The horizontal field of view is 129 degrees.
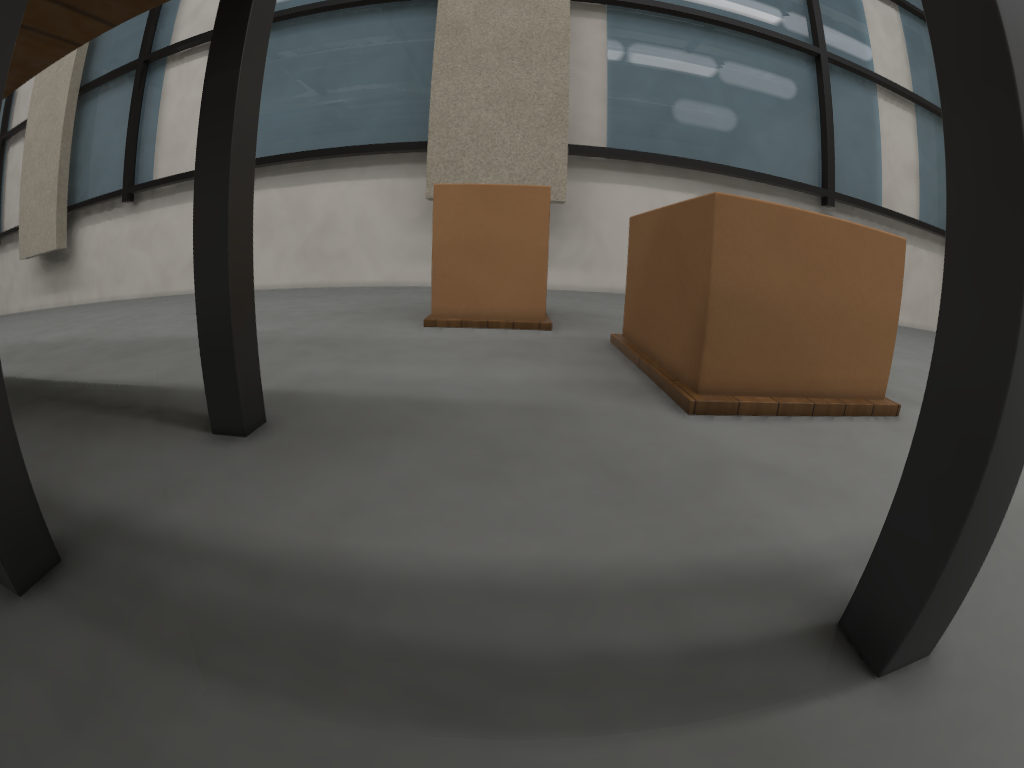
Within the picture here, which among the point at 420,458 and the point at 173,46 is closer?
the point at 420,458

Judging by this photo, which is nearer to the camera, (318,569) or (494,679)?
(494,679)

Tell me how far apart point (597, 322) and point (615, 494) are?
124.8 centimetres

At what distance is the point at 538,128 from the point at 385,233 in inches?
51.15

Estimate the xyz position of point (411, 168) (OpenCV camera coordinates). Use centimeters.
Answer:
(-71.4, -153.2, 291.9)

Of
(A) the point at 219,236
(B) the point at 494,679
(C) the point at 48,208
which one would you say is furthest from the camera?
(C) the point at 48,208

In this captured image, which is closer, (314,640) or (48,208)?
(314,640)

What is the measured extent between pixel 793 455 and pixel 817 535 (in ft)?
0.662

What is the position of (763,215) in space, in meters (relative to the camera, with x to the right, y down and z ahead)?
(0.399, -0.267, 0.608)

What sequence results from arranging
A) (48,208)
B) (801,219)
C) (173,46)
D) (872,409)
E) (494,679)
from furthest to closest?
1. (48,208)
2. (173,46)
3. (872,409)
4. (801,219)
5. (494,679)

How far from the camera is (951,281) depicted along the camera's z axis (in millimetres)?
160

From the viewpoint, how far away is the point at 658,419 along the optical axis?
648 millimetres

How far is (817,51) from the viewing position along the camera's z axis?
2419 mm

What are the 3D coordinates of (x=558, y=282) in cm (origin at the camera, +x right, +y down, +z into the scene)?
(33.0, -72.1, 315.2)

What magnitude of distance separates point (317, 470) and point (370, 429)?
12.7 centimetres

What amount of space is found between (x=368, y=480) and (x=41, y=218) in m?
5.386

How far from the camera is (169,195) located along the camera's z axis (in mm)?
2892

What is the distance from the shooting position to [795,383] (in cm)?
68.4

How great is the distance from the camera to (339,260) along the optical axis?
309.7 cm

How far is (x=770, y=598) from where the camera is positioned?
10.76 inches

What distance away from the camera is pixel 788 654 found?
0.218m

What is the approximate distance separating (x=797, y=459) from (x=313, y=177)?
11.333ft

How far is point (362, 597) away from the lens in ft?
0.914
